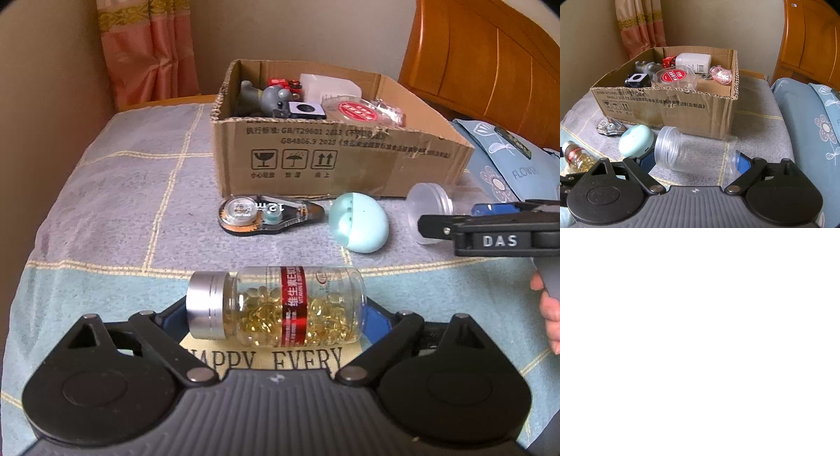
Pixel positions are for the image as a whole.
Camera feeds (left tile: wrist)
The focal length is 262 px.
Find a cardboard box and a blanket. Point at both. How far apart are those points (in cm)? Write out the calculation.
Cardboard box: pixel (335, 157), depth ≈ 20.1 cm
Blanket: pixel (122, 196), depth ≈ 21.9 cm
Offset in the image plane ≈ 19.8 cm
Depth offset = 21.9 - 20.1 = 1.8 cm
Distance = √(offset in the image plane² + depth offset²) = √(19.8² + 1.8²) = 19.9 cm
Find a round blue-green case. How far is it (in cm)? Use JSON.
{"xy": [360, 224], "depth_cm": 19.3}
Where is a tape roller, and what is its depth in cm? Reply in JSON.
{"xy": [266, 213], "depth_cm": 20.7}
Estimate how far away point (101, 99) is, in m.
0.50
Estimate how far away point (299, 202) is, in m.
0.22
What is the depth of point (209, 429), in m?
0.04
